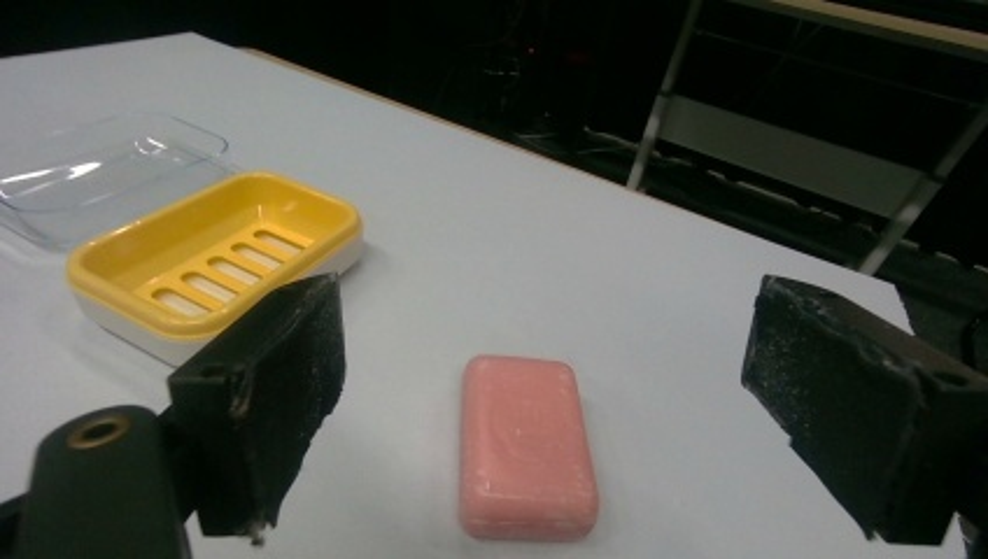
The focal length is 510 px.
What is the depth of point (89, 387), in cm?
22.6
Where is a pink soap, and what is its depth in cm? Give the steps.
Position in the image: (527, 462)
Edges: (460, 449), (588, 449)
Span in pixels = 588 - 460 = 128 px
True span ≈ 5.2 cm
Depth = focal length × true span / span in pixels = 510 × 5.2 / 128 = 20.7 cm
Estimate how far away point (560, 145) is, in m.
2.19
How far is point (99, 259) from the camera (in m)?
0.25
